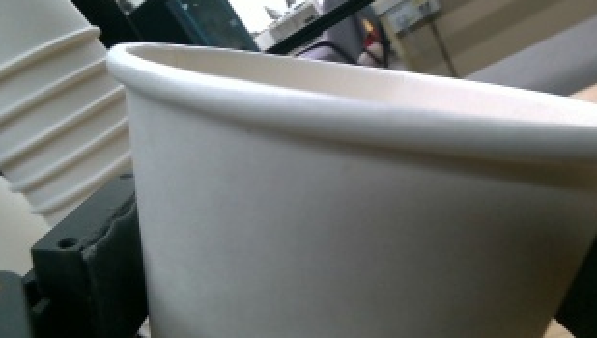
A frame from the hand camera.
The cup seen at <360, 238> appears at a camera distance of 4.9 centimetres.
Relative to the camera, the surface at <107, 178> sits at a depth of 21.1 centimetres.
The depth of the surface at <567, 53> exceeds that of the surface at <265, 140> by 189.5 centimetres.
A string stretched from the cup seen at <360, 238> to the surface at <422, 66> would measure 159.5 centimetres.
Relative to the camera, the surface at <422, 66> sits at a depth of 153.0 centimetres.
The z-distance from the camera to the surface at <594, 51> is 182.0 centimetres.
